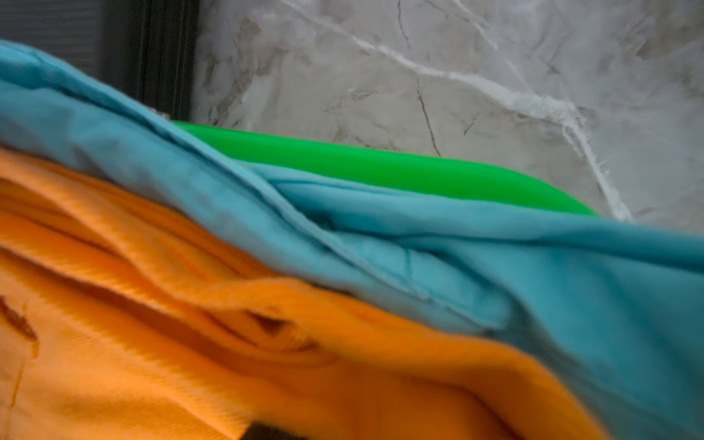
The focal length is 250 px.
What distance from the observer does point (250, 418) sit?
0.072 m

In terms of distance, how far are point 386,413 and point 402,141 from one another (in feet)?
0.482

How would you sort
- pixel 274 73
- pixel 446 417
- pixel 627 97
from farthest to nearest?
1. pixel 274 73
2. pixel 627 97
3. pixel 446 417

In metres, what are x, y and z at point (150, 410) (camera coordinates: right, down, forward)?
(-0.072, 0.066, 0.090)

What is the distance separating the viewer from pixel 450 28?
16.3cm

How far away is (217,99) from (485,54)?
205 millimetres

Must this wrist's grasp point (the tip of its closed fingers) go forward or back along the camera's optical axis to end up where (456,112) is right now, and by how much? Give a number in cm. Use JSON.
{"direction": "forward", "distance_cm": 6.9}

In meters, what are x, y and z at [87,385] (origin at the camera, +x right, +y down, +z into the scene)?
(-0.097, 0.058, 0.092)

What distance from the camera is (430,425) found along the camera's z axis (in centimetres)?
6.1

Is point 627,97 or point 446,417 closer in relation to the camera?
point 446,417

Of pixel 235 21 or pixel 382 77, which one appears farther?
pixel 235 21

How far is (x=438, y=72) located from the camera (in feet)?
0.544

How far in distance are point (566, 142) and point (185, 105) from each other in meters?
0.276

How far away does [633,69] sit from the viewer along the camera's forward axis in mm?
140

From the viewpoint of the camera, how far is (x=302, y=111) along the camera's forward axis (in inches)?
7.46

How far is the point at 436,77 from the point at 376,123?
0.158 ft

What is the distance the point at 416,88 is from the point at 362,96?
38 mm

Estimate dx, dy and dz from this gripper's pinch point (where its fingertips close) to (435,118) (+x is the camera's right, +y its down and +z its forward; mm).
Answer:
(59, -114, 72)

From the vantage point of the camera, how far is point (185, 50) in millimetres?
195

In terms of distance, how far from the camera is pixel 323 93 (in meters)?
0.185

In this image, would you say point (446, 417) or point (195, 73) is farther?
point (195, 73)

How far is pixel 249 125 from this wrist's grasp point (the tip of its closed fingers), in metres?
0.179

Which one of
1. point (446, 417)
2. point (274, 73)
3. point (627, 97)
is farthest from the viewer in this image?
point (274, 73)

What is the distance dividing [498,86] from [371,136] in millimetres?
85

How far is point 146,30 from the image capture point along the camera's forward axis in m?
0.162

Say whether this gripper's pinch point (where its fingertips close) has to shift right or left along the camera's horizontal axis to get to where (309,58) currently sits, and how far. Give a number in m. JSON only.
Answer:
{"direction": "left", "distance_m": 0.029}

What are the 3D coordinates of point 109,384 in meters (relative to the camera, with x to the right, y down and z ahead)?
(-0.088, 0.057, 0.090)
